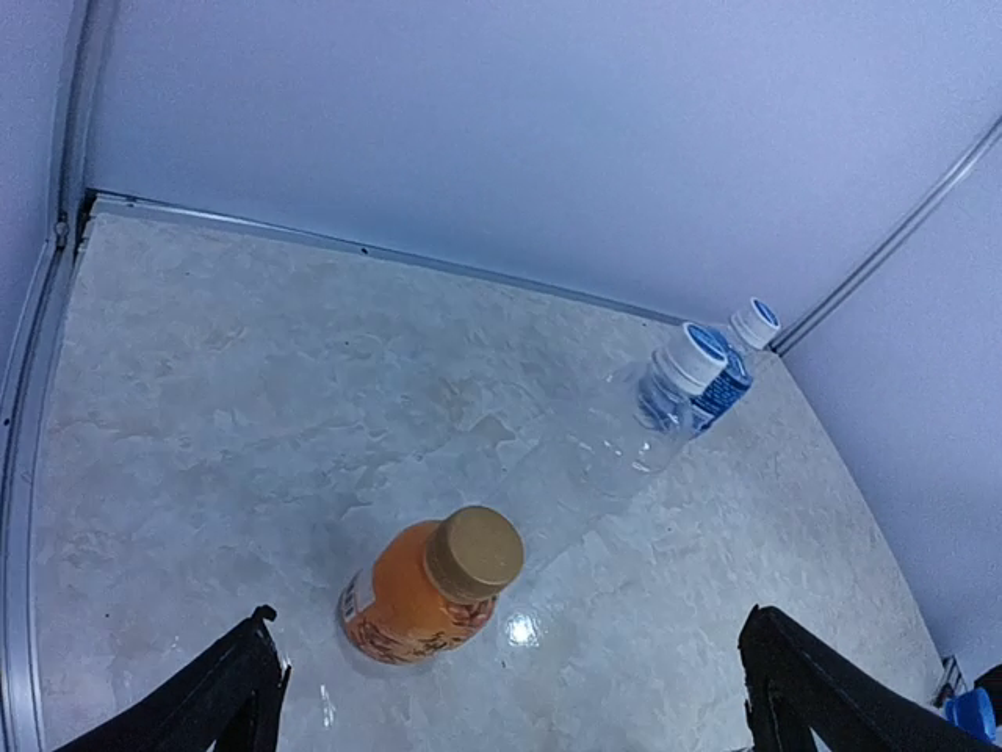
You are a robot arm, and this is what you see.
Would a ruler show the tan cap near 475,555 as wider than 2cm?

yes

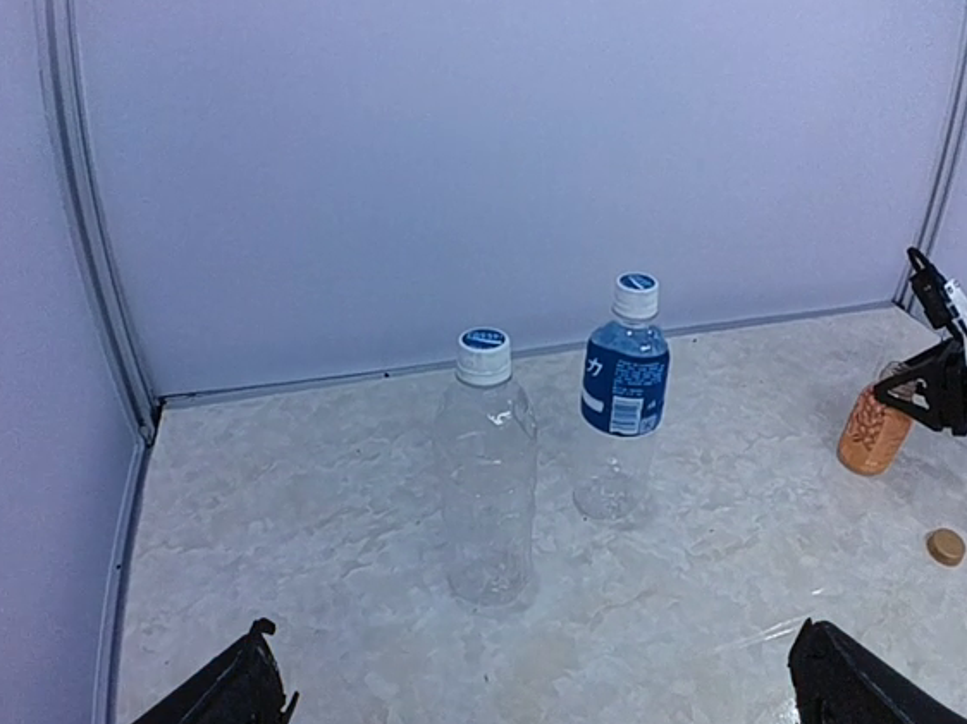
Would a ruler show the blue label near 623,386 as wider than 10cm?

no

